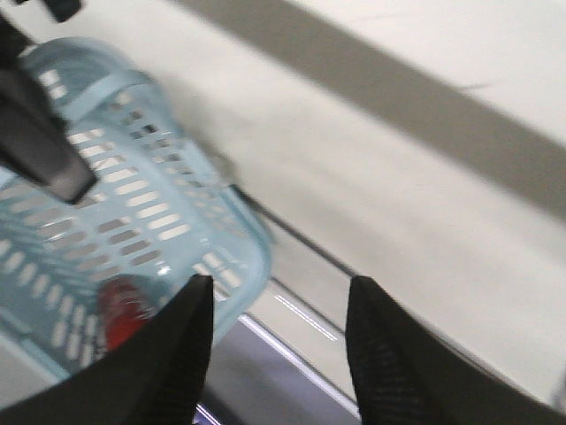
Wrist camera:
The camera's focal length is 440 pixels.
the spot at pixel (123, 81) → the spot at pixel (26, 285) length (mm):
253
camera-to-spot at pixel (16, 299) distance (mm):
390
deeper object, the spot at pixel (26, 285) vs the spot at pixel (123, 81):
spot at pixel (26, 285)
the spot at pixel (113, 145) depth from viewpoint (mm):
436
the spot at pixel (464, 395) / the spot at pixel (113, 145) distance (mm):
428
